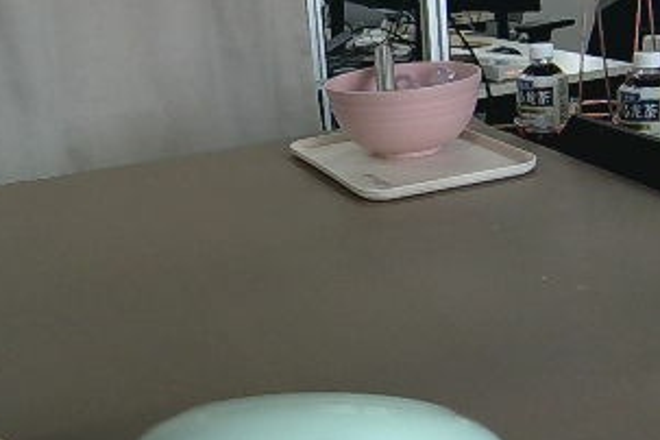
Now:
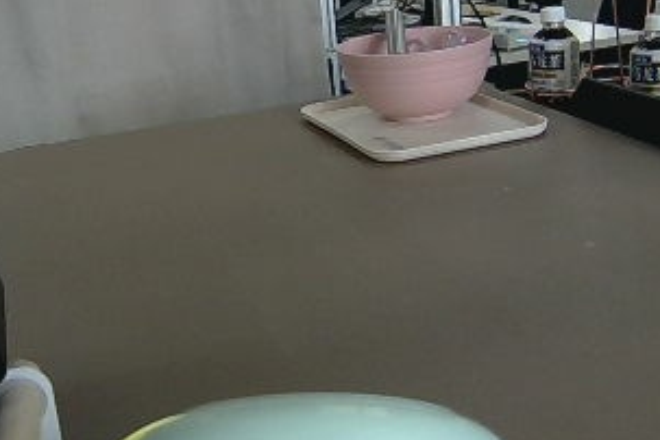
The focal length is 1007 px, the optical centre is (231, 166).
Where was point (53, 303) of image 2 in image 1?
[37, 348]
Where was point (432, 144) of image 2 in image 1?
[420, 182]
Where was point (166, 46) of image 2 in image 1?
[156, 79]
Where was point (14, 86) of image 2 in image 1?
[3, 118]
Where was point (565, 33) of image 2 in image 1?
[553, 70]
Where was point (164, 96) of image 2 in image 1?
[154, 129]
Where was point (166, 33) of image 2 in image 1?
[156, 66]
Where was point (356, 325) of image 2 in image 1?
[342, 372]
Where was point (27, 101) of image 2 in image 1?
[16, 134]
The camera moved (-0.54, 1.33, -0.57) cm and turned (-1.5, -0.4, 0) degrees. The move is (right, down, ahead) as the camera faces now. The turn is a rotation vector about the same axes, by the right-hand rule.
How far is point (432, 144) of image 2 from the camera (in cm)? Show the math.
Same point in image 1: (420, 182)
Lens distortion: small
Corrected for the turn = (420, 182) rotated by (1.5, 0.4, 0) degrees = (427, 156)
Shift in y = 156 - 144 = 12 px
Pixels from centre = 156 - 166 = -10 px
Depth = (focal length * move down - pixels from centre * move ahead) / shift = (1007 * 1.33 - (-10) * (-0.57)) / 12 = (1339.31 - 5.7) / 12 = 1333.61 / 12 = 111.1 cm
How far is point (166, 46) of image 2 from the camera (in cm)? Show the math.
Same point in image 1: (156, 79)
Lens distortion: small
Corrected for the turn = (156, 79) rotated by (1.5, 0.4, 0) degrees = (163, 52)
Shift in y = 52 - 46 = 6 px, too small to triangulate
Depth by eye: about 199.1 cm
